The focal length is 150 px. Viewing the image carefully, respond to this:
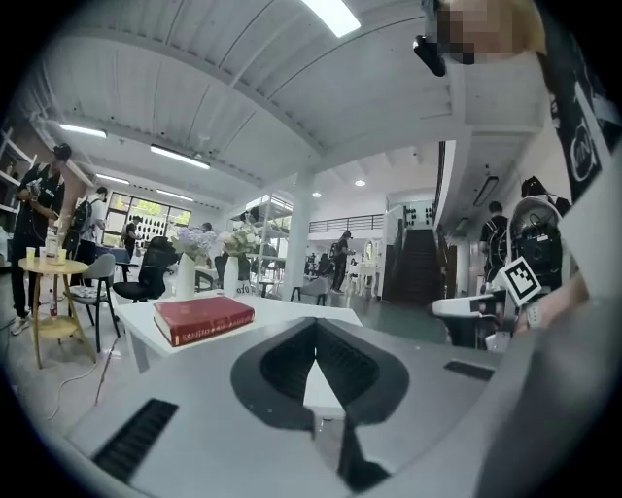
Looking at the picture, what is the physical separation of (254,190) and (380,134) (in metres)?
3.295

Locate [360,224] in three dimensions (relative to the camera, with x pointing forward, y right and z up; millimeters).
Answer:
(7744, 2610, 1283)

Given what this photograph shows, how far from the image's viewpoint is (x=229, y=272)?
67.0 centimetres

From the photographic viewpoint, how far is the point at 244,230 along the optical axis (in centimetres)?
65.4

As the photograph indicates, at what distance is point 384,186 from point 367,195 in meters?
1.025

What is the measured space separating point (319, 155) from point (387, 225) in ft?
7.587

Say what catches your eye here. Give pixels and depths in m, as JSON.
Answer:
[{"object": "red book", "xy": [205, 317], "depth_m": 0.318}]

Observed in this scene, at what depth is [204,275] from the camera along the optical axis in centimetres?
197.6

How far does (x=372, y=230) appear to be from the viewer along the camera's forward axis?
7354mm

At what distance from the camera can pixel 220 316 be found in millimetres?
346

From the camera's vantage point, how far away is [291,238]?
2.346 metres

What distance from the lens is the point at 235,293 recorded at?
70.2 cm

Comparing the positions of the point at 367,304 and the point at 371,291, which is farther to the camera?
the point at 371,291

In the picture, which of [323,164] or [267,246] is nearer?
[323,164]

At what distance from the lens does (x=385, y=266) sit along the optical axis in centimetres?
321.3

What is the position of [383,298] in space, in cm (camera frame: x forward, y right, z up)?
(311.3, 164.9, -117.5)

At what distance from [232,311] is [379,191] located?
28.715 feet

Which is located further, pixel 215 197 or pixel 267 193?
pixel 215 197
